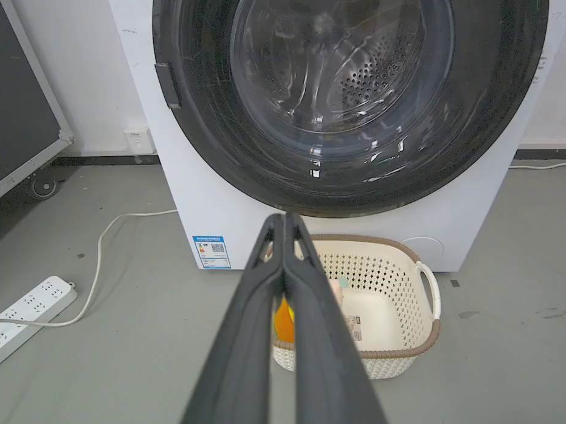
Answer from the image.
est. distance the perforated steel drum at <366, 84> to point <24, 42>:
43.4 inches.
